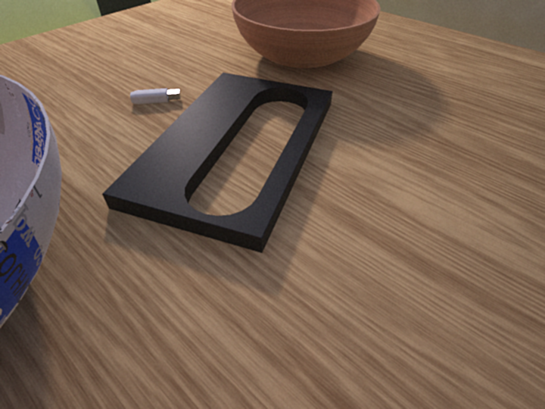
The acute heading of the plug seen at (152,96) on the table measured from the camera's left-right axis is 8 deg.
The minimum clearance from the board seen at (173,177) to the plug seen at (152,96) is 1.1 inches.
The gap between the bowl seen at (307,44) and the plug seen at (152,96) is 3.7 inches.
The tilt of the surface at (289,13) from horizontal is 56 deg.
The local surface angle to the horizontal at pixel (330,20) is 49 deg.
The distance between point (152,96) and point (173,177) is 5.4 inches.
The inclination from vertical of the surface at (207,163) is 1 deg.
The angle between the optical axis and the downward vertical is 45 deg.
